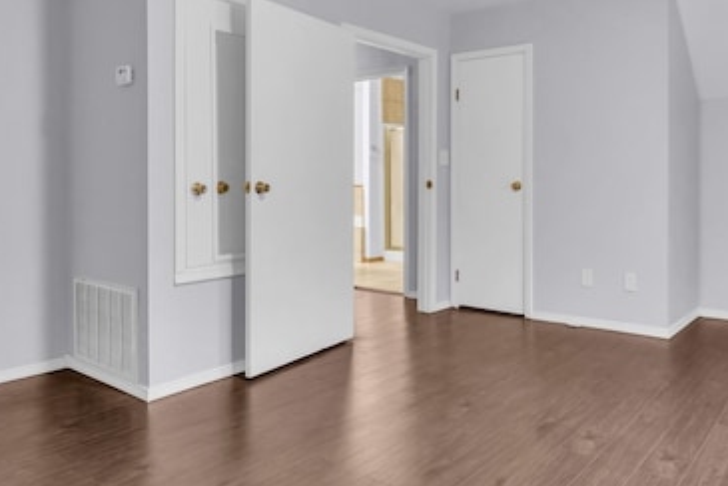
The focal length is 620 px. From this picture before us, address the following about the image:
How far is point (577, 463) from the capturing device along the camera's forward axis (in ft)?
7.29

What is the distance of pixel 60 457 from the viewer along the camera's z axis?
2.55 metres

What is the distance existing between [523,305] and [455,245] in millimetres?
707

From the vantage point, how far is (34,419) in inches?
116

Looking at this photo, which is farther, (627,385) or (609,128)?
(609,128)

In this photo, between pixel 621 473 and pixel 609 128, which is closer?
pixel 621 473

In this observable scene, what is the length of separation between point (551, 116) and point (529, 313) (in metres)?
1.43

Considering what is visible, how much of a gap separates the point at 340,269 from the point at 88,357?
1.39 m

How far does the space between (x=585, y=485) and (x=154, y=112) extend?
2.43 metres

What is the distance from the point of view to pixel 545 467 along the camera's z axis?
2.21 meters

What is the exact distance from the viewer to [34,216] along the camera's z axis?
3538mm

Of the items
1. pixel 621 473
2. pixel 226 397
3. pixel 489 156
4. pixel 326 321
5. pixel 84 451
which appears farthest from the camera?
pixel 489 156

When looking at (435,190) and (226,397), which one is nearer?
(226,397)

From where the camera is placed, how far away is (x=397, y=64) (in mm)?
5393

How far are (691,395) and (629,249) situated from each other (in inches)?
50.4

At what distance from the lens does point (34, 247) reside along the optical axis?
3556mm

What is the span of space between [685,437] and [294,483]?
4.93ft

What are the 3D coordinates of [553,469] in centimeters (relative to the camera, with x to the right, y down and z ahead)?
(68, 79, 219)

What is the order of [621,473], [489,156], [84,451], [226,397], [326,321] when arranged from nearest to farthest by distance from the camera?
1. [621,473]
2. [84,451]
3. [226,397]
4. [326,321]
5. [489,156]

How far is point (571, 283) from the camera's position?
4196 millimetres

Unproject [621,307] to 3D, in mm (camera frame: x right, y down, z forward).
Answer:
(1711, 432, 3962)

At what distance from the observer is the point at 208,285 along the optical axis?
11.0 ft

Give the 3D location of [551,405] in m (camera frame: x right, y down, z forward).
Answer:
(0.85, 0.73, 2.78)
